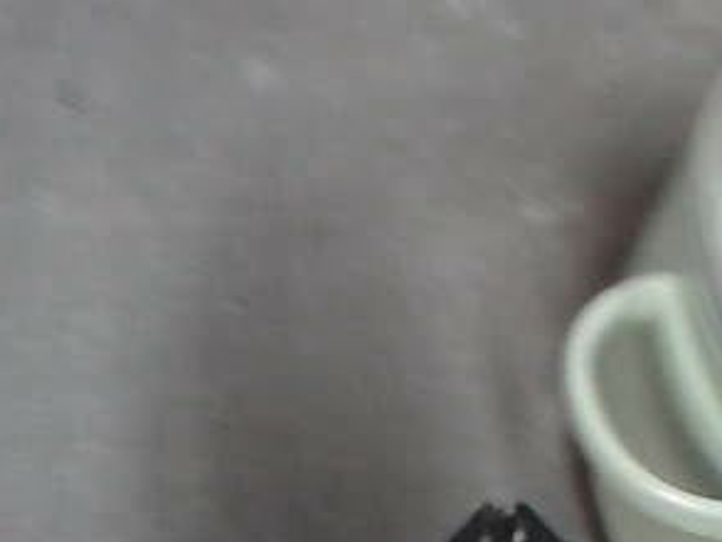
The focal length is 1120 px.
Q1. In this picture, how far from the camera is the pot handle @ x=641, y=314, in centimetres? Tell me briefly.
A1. The distance between the lens and the pot handle @ x=641, y=314 is 29.2 cm.

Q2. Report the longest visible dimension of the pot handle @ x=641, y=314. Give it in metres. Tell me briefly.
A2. A ruler laid along the pot handle @ x=641, y=314 would read about 0.066 m.

